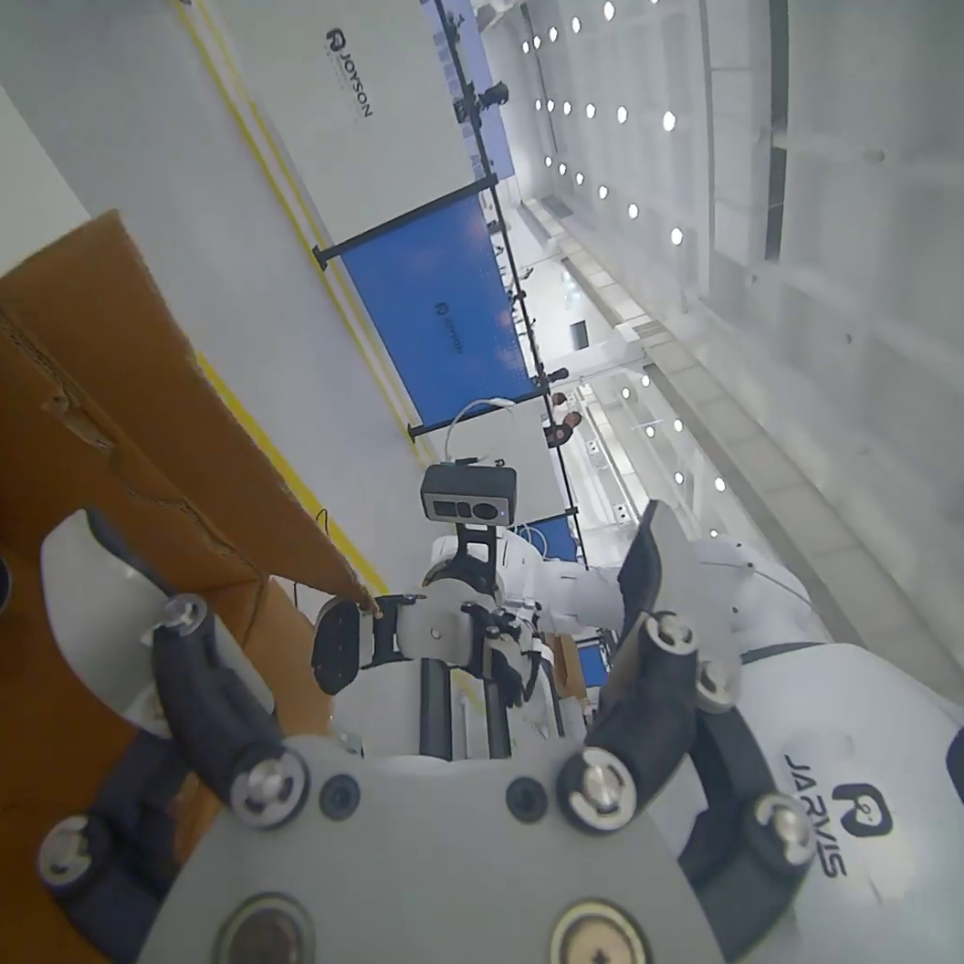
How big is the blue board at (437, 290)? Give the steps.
Real span ≈ 129.7 cm
Edges: (408, 224), (484, 397)
Apparent span = √((484 − 408)² + (397 − 224)²) = 189 px
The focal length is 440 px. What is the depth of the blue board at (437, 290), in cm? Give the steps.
Depth = focal length × real span ÷ apparent span = 440 × 129.7 ÷ 189 = 301.9 cm
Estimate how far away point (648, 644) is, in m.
0.08
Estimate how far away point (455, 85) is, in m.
2.15
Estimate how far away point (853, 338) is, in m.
3.90
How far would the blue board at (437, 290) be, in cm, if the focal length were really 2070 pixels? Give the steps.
Depth = focal length × real span ÷ apparent span = 2070 × 129.7 ÷ 189 = 1420.5 cm
